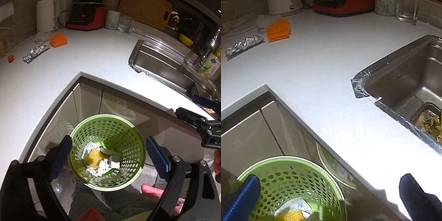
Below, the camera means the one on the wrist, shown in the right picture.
What's the z-distance of the spot at [225, 123] from the camera in centimetres? A rough figure will do.
Answer:
Roughly 30 centimetres.
What's the distance to the spot at [300, 54] from the camera position in centimetres? A rough figure will do.
Answer:
Roughly 38 centimetres.
distance from camera to the spot at [330, 204] in centimetres? A rough figure will do.
Answer:
Roughly 42 centimetres.
